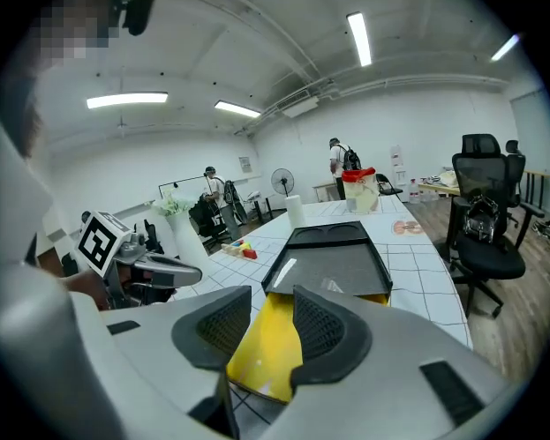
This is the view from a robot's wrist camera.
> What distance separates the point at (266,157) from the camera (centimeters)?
439.7 cm
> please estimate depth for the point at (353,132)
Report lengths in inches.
105.9 in
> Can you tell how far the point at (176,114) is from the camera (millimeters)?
2117 mm
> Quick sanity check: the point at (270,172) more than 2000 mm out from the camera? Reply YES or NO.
YES
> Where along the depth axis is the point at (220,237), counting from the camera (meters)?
3.123 m
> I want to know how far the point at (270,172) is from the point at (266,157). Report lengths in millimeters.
563 mm
